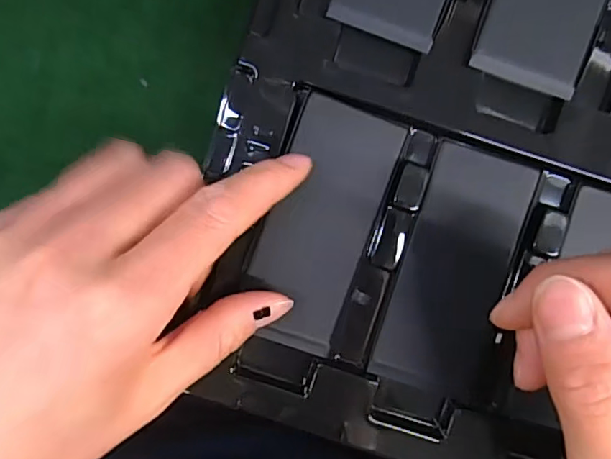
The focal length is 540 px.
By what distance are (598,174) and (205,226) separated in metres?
0.159

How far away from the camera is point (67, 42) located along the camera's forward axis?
0.267 metres

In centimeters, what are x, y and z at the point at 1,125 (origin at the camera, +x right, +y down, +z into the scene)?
(-15.0, -5.1, 26.8)

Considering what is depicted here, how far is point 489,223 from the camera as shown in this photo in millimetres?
221

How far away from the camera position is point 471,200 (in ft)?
0.720

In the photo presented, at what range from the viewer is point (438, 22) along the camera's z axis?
0.213 m

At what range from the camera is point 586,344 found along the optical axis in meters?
0.140

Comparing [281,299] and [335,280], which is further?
[335,280]

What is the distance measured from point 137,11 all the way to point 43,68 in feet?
0.179

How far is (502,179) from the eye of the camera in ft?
0.720

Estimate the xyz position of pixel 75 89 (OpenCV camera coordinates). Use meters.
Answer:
(-0.114, -0.070, 0.269)

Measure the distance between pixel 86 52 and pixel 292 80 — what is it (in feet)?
0.395

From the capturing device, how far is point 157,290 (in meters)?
0.156

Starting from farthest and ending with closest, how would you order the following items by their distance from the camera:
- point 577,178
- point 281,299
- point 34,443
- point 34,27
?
1. point 34,27
2. point 577,178
3. point 281,299
4. point 34,443

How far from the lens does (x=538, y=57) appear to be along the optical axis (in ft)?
0.701

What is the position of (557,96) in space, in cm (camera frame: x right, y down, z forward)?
(9.9, -5.2, 21.3)

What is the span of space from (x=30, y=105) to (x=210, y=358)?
16.7 cm

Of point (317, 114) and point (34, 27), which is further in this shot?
point (34, 27)

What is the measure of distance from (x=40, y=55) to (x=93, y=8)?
35 mm

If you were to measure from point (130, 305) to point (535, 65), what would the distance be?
175 millimetres

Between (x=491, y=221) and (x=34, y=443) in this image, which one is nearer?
(x=34, y=443)

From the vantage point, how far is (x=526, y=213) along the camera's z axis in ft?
0.724

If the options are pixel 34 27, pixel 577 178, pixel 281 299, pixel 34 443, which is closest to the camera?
pixel 34 443
